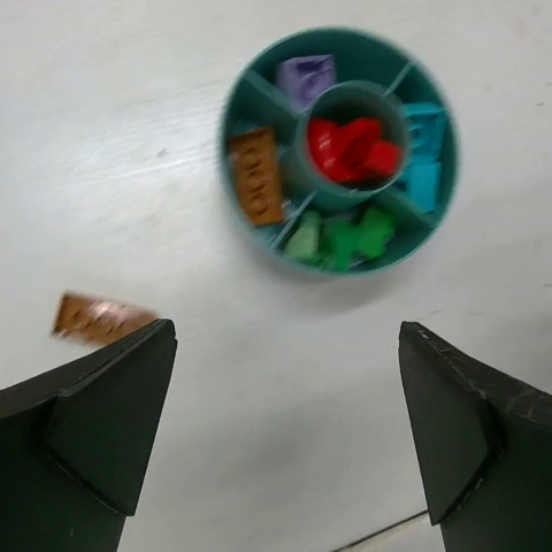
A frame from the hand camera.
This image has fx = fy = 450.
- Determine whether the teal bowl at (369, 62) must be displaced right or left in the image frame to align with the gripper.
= left
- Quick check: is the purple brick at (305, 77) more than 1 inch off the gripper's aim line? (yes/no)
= no
